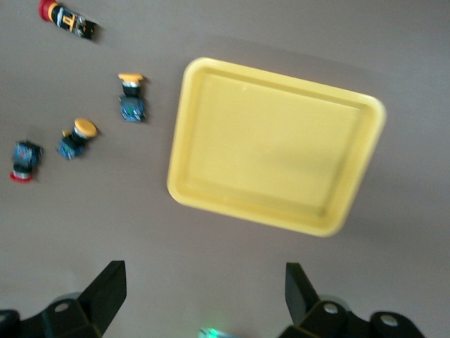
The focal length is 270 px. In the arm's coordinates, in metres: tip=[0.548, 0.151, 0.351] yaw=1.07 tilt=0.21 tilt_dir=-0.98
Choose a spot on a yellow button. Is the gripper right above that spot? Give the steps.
Yellow button: pixel (83, 124)
Spot straight below the gripper: (237, 145)
Gap right in the picture ≈ -0.284 m
Gap up in the picture ≈ 0.040 m
Picture right, in the arm's axes = (cos(yaw), sin(yaw)) = (cos(1.07), sin(1.07)) = (0.480, 0.877)
Picture up, in the arm's axes = (-sin(yaw), cos(yaw)) = (-0.877, 0.480)
Move = gap right * picture right + gap up * picture up = -0.284 * (0.480, 0.877) + 0.040 * (-0.877, 0.480) = (-0.171, -0.230) m
Target = tip + move = (0.548, 0.151) + (-0.171, -0.230) = (0.377, -0.079) m
Distance to move = sqrt((-0.171)^2 + (-0.230)^2) = 0.287 m
Lined up (within 0.02 m)? 0.287 >= 0.02, so no
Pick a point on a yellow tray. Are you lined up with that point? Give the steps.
Yellow tray: pixel (272, 149)
Spot straight below the gripper: (237, 145)
Gap right in the picture ≈ 0.064 m
Gap up in the picture ≈ -0.006 m
Picture right, in the arm's axes = (cos(yaw), sin(yaw)) = (cos(1.07), sin(1.07)) = (0.480, 0.877)
Picture up, in the arm's axes = (-sin(yaw), cos(yaw)) = (-0.877, 0.480)
Move = gap right * picture right + gap up * picture up = 0.064 * (0.480, 0.877) + (-0.006) * (-0.877, 0.480) = (0.036, 0.053) m
Target = tip + move = (0.548, 0.151) + (0.036, 0.053) = (0.584, 0.204) m
Distance to move = sqrt(0.036^2 + 0.053^2) = 0.064 m
Lined up (within 0.02 m)? 0.064 >= 0.02, so no
